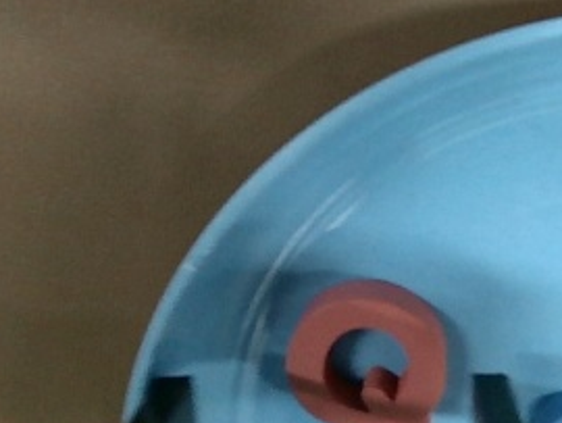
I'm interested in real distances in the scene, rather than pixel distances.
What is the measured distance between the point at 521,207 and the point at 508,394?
0.035 metres

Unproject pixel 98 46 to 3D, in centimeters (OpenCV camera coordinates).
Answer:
(-3.5, -3.2, 15.9)

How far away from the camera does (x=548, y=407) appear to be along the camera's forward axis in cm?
16.7

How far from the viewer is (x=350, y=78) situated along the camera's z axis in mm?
154

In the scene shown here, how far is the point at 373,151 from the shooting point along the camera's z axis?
151 mm

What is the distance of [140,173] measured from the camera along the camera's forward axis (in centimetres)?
16.8

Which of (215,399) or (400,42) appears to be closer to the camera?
(400,42)

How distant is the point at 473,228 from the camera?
0.518 ft

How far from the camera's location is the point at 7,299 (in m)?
0.183

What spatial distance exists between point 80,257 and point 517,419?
0.309 ft

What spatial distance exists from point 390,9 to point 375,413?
0.081 meters

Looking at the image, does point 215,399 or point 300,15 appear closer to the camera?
point 300,15

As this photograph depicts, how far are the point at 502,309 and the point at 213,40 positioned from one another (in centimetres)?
7.9

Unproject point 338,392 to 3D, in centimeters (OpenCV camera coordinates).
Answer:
(1.2, 3.6, 16.8)

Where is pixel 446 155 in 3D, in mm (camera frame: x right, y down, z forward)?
(32, -11, 152)

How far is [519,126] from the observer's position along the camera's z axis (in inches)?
5.82

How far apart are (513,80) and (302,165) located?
0.135 feet

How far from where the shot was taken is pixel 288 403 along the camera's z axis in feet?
0.580

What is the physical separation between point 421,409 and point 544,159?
5.6cm

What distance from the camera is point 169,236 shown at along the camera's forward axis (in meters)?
0.172
